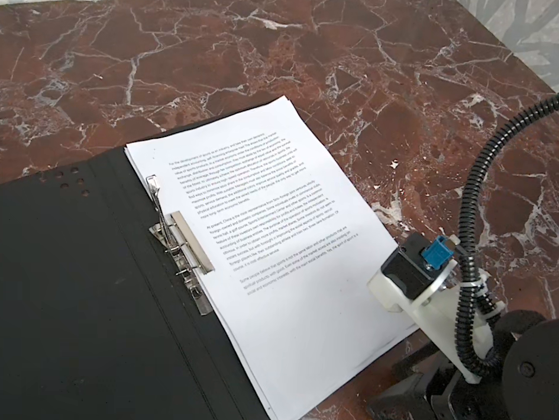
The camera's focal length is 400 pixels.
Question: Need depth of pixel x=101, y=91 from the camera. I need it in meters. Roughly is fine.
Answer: 0.48 m

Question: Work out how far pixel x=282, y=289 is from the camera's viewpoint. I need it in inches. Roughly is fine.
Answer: 15 in

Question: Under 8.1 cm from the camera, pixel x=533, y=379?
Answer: no

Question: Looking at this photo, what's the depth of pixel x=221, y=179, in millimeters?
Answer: 441 mm

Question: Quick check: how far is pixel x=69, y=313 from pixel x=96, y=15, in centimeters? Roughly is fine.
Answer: 41 cm

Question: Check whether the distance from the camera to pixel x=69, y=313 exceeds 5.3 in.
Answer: yes

